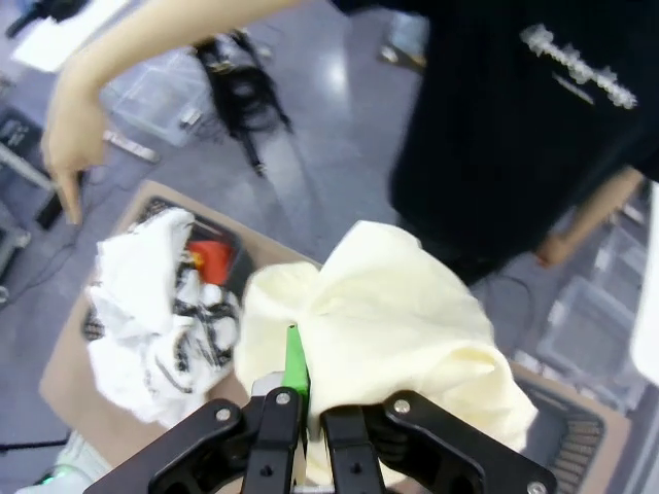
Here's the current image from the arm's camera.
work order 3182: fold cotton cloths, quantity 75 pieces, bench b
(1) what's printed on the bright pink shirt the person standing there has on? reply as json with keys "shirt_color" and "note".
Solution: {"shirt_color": "black", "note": "the shirt isn't pink, it's black, with some white markings that are too blurry to read"}
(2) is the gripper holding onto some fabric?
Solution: yes, it's got a piece of fabric pinched in its jaws.
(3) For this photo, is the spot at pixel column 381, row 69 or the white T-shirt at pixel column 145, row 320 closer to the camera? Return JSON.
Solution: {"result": "white T-shirt at pixel column 145, row 320"}
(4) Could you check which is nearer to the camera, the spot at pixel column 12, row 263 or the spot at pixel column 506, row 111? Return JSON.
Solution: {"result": "spot at pixel column 506, row 111"}
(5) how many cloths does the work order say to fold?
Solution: it says to fold 75 pieces.
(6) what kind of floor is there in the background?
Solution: it's a smooth, shiny grey floor.
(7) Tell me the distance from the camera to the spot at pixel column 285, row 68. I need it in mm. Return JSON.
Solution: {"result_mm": 2009}
